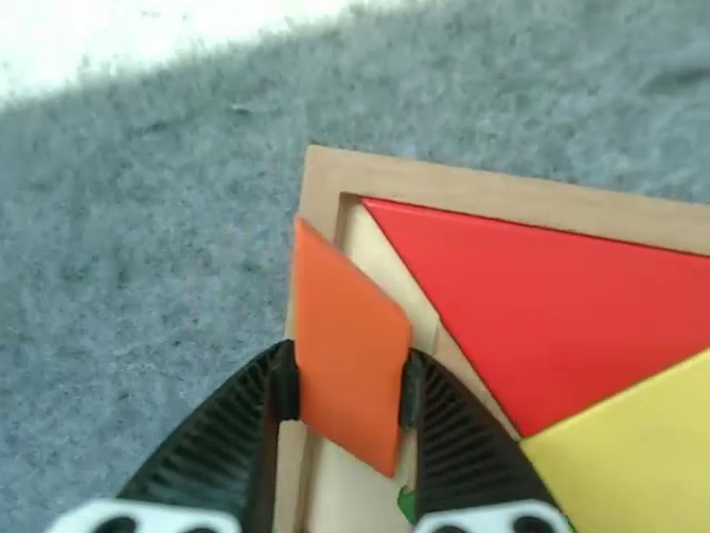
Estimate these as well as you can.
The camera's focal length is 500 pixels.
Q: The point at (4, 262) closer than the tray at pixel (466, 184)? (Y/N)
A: N.
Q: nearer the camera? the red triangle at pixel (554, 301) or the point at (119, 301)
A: The red triangle at pixel (554, 301).
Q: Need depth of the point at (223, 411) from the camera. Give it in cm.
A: ~9.8 centimetres.
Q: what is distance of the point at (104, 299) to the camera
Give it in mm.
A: ~151 millimetres.
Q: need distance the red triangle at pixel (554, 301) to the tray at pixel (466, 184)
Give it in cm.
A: ~3.2 centimetres.
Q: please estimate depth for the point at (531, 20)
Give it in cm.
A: ~10.8 centimetres.
